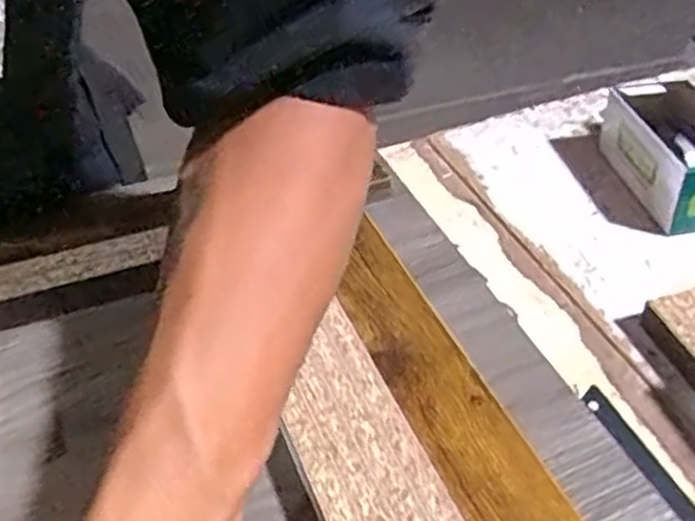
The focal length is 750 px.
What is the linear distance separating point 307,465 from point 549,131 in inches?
14.32

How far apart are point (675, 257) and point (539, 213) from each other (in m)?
0.09

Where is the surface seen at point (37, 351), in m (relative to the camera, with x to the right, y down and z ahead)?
(-0.159, 0.048, 0.394)

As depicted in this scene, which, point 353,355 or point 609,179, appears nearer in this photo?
point 353,355

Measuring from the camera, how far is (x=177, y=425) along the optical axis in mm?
255

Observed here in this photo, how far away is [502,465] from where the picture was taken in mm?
309

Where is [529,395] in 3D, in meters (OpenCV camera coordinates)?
(0.092, 0.068, 0.365)

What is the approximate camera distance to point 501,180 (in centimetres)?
53.4

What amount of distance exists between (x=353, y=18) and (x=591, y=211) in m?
0.27

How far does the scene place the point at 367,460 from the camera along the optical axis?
312 mm

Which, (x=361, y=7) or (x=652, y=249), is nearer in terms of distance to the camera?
(x=361, y=7)

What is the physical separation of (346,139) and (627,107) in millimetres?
274

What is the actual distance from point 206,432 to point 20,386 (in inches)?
6.59

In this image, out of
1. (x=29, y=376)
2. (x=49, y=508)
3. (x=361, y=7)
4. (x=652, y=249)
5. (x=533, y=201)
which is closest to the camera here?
(x=361, y=7)

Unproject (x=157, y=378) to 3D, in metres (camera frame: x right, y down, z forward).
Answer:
(-0.065, 0.041, 0.262)

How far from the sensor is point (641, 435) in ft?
1.16

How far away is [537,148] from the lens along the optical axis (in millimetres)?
558

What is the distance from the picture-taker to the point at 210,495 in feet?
0.83

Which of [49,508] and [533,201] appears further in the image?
[533,201]

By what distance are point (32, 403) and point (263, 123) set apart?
0.19m

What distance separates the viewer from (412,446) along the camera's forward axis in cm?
31.5

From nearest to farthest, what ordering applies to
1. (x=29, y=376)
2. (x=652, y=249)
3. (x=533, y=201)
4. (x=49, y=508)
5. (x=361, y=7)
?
(x=361, y=7)
(x=49, y=508)
(x=29, y=376)
(x=652, y=249)
(x=533, y=201)

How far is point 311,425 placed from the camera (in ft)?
1.07
